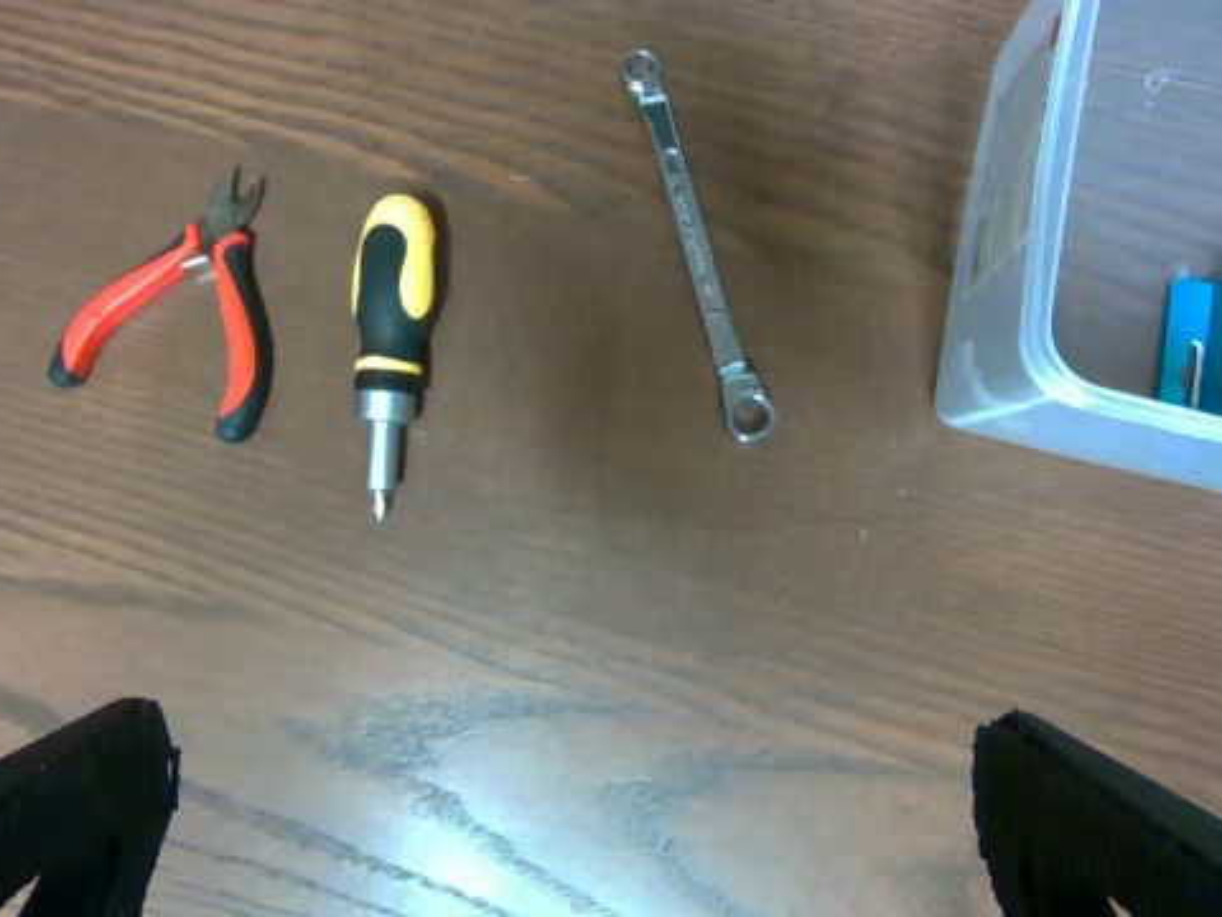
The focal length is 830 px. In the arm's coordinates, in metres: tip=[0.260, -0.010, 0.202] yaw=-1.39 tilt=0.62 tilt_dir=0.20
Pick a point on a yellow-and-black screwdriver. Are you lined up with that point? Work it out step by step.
Yellow-and-black screwdriver: pixel (393, 296)
Going straight down, the gripper lands at: (577, 646)
Error right in the picture: about -0.069 m
Error up in the picture: about 0.124 m
Picture right, in the arm's axes = (cos(yaw), sin(yaw)) = (cos(-1.39), sin(-1.39)) = (0.180, -0.984)
Picture up, in the arm's axes = (-sin(yaw), cos(yaw)) = (0.984, 0.180)
Move = error right * picture right + error up * picture up = -0.069 * (0.180, -0.984) + 0.124 * (0.984, 0.180) = (0.110, 0.090) m
New position = tip + move = (0.260, -0.010) + (0.110, 0.090) = (0.370, 0.080) m
Length of the move = sqrt(0.110^2 + 0.090^2) = 0.142 m
Lined up (within 0.02 m)? 0.142 >= 0.02, so no
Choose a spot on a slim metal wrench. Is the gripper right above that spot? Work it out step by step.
Slim metal wrench: pixel (749, 408)
Going straight down, the gripper lands at: (577, 646)
Error right in the picture: about 0.064 m
Error up in the picture: about 0.090 m
Picture right, in the arm's axes = (cos(yaw), sin(yaw)) = (cos(-1.39), sin(-1.39)) = (0.180, -0.984)
Picture up, in the arm's axes = (-sin(yaw), cos(yaw)) = (0.984, 0.180)
Move = error right * picture right + error up * picture up = 0.064 * (0.180, -0.984) + 0.090 * (0.984, 0.180) = (0.100, -0.047) m
New position = tip + move = (0.260, -0.010) + (0.100, -0.047) = (0.360, -0.057) m
Length of the move = sqrt(0.100^2 + (-0.047)^2) = 0.110 m
Lined up (within 0.02 m)? 0.110 >= 0.02, so no
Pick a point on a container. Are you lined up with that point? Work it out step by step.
Container: pixel (1185, 138)
Going straight down, the gripper lands at: (577, 646)
Error right in the picture: about 0.240 m
Error up in the picture: about 0.201 m
Picture right, in the arm's axes = (cos(yaw), sin(yaw)) = (cos(-1.39), sin(-1.39)) = (0.180, -0.984)
Picture up, in the arm's axes = (-sin(yaw), cos(yaw)) = (0.984, 0.180)
Move = error right * picture right + error up * picture up = 0.240 * (0.180, -0.984) + 0.201 * (0.984, 0.180) = (0.241, -0.200) m
New position = tip + move = (0.260, -0.010) + (0.241, -0.200) = (0.501, -0.210) m
Length of the move = sqrt(0.241^2 + (-0.200)^2) = 0.313 m
Lined up (within 0.02 m)? 0.313 >= 0.02, so no
